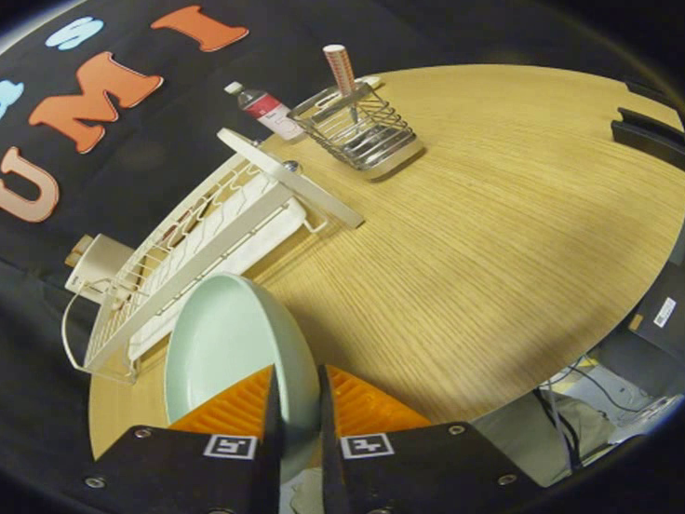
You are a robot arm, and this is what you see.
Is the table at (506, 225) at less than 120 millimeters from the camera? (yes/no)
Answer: No
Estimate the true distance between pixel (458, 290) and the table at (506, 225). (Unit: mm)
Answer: 55 millimeters
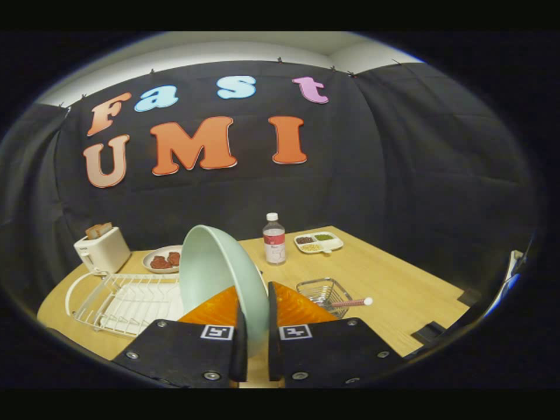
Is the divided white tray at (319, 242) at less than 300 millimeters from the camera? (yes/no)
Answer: No
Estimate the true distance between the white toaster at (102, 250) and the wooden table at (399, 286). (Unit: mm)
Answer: 852 millimeters
